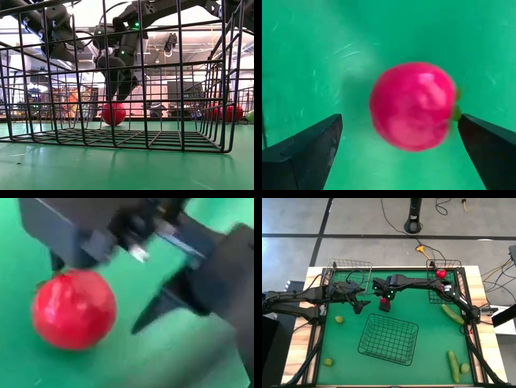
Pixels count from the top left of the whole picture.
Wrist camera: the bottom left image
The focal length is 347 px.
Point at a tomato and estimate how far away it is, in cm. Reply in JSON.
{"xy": [74, 310], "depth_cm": 25.9}
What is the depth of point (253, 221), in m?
0.433
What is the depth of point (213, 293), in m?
0.170
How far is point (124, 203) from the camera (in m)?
0.137
